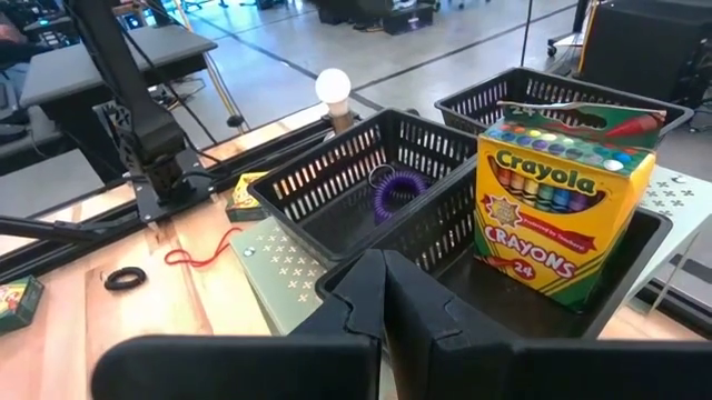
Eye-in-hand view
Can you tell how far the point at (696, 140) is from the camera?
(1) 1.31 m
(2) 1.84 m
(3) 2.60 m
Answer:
2
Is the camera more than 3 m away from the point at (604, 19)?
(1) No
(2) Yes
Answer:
1
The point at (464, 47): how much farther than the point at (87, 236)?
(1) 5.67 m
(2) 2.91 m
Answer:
2
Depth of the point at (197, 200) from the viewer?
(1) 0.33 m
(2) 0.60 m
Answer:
2
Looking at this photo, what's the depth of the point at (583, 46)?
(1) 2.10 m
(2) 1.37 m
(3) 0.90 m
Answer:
1
